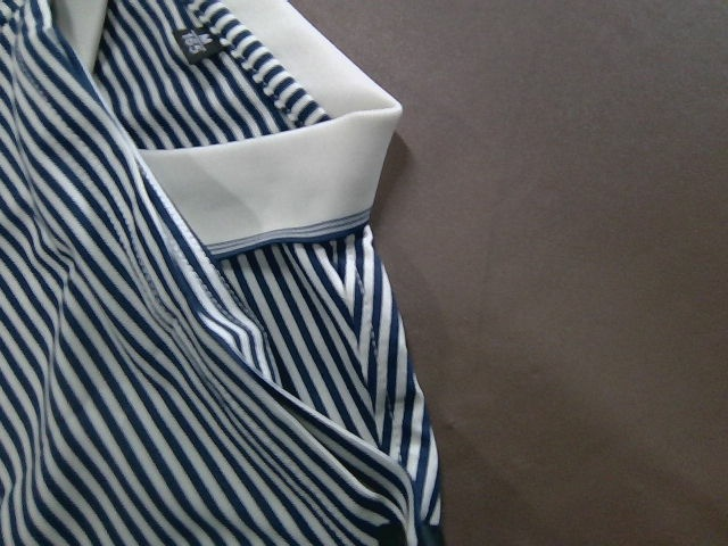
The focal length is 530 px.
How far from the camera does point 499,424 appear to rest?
161mm

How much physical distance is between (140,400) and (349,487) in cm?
7.1

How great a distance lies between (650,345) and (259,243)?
12.7cm

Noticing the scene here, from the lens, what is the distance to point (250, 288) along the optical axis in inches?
6.93

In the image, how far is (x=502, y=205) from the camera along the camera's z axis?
175 millimetres

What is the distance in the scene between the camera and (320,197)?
174mm

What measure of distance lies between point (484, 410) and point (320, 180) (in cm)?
9.0

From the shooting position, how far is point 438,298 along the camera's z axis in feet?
0.561

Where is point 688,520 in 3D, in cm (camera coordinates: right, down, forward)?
(9.2, 7.1, 14.9)

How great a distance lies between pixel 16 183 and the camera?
0.626 feet

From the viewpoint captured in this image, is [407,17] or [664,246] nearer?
[664,246]

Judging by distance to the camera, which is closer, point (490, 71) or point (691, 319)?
point (691, 319)

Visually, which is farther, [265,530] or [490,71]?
[490,71]

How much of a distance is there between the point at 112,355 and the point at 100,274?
26 millimetres

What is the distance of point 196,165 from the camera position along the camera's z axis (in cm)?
18.1

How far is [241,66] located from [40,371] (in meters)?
0.126

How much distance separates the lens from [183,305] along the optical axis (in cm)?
16.3

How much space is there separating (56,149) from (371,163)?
0.106 metres

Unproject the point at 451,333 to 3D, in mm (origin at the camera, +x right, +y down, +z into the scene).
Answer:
(27, 20, 168)

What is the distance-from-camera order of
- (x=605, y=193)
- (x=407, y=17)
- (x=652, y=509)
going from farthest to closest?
1. (x=407, y=17)
2. (x=605, y=193)
3. (x=652, y=509)

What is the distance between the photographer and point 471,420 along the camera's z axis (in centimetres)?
16.2

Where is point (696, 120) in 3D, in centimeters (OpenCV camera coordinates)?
(10.9, -5.0, 17.3)

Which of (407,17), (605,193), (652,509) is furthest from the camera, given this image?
(407,17)
